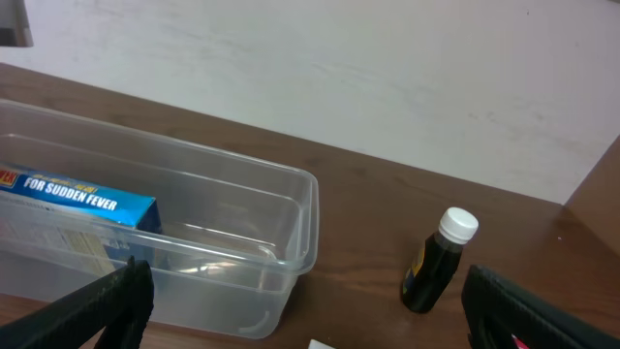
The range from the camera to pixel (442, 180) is 61.7 cm.
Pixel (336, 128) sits 60.2 cm from the camera.
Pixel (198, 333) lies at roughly 24.8 cm from the camera.
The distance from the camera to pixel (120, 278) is 8.3 cm.
